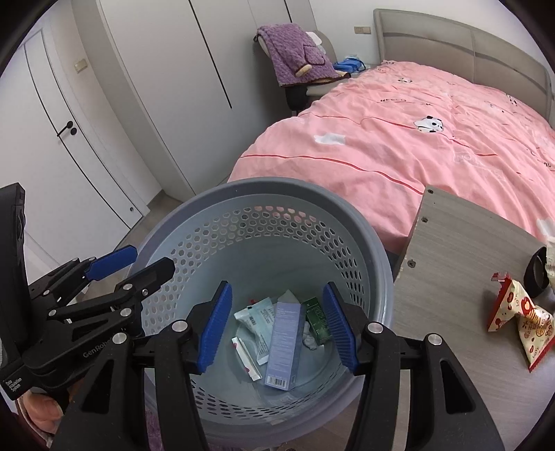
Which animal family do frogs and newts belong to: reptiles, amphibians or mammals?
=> Amphibians.
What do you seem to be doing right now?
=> I seem to be reaching my gripper into a grey bin to pick something up or drop something in.
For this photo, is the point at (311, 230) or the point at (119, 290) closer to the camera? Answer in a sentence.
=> Weighing the point at (311, 230) against the point at (119, 290) for camera distance, the nearer is the point at (119, 290).
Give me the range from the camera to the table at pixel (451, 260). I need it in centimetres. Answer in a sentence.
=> The table at pixel (451, 260) lies at roughly 14.7 centimeters from the camera.
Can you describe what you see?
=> A black gripper with blue-lined fingers is held over a grey bin with a few bits of litter in it, in a bedroom with a pink-covered bed, a grey wooden surface and pale doors.
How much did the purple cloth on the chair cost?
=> I can't tell its price from a photo.
